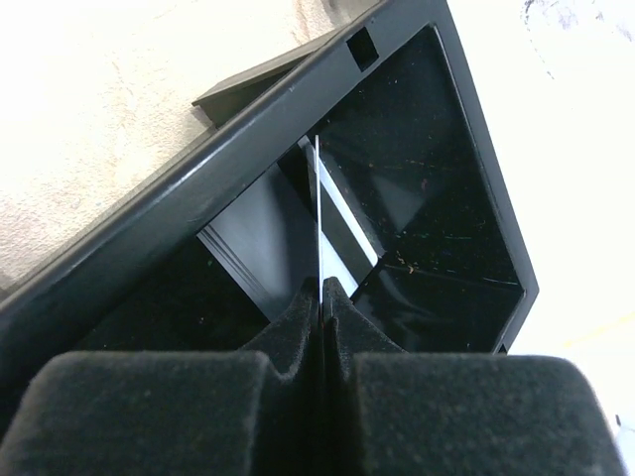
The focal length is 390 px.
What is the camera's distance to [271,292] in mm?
156

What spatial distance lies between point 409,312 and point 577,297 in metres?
0.160

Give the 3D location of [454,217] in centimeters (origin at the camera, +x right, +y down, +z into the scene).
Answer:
(4.5, -0.9, 13.5)

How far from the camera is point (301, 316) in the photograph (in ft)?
0.332

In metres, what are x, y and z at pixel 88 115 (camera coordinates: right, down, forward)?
(-0.071, -0.039, 0.116)

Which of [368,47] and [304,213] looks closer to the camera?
[368,47]

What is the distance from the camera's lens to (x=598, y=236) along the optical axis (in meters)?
0.230

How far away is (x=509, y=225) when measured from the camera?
5.05 inches

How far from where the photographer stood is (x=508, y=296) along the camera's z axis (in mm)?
141

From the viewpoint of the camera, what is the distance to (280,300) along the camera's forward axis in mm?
158

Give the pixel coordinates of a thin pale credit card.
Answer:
[317,198]

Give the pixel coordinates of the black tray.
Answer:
(249, 178)

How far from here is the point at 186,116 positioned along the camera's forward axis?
5.29 inches

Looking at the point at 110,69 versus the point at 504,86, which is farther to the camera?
the point at 504,86

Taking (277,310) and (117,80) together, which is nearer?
(117,80)

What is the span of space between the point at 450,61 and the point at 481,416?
0.092 metres

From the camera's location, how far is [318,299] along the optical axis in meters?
0.117

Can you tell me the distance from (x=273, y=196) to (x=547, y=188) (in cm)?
15.4

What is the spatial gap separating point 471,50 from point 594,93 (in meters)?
0.071
